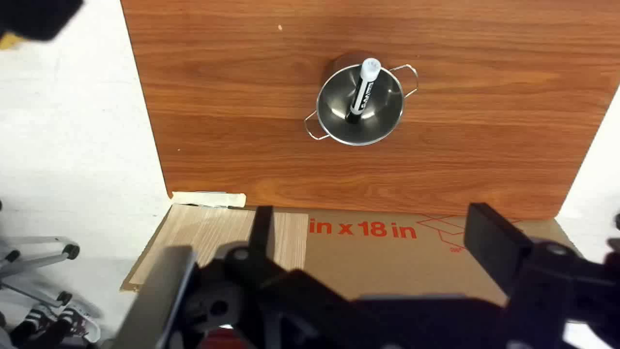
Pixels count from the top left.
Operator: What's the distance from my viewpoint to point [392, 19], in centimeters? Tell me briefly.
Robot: From the lens, point [392, 19] is about 40.7 centimeters away.
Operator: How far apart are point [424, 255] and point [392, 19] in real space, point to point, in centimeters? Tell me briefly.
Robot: A straight line from point [424, 255] to point [392, 19] would be 30.9 centimeters long.
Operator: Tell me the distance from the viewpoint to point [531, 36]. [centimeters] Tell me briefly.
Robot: In this image, the depth of point [531, 36] is roughly 40.6 centimeters.
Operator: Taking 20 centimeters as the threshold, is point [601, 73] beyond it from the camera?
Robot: yes
